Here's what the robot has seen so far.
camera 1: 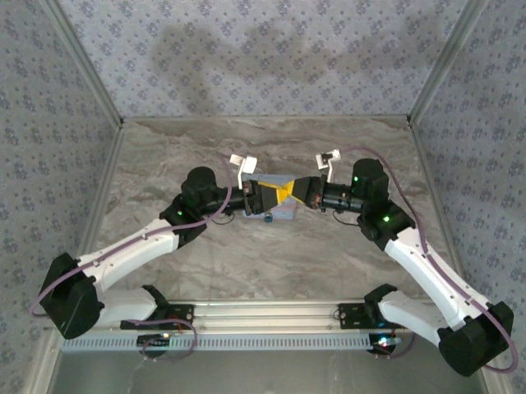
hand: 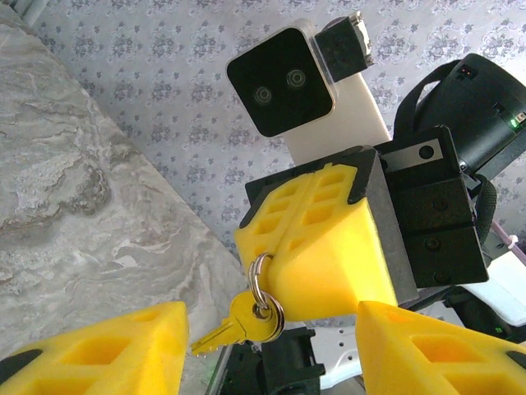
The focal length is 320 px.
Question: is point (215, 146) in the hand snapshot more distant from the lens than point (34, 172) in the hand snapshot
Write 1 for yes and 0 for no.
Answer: 1

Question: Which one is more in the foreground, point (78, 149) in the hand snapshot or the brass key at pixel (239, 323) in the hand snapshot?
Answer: brass key at pixel (239, 323) in the hand snapshot

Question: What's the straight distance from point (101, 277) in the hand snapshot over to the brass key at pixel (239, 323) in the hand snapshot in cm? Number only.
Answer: 39.4

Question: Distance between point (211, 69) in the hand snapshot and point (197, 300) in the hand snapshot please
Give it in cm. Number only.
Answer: 43.5

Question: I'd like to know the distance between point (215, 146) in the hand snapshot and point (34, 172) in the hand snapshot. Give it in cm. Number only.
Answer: 33.7

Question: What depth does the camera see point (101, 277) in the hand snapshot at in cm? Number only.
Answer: 41.5

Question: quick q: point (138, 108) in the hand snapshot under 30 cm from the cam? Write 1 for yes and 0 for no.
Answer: 0

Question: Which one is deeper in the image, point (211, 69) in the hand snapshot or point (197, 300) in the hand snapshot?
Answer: point (211, 69) in the hand snapshot

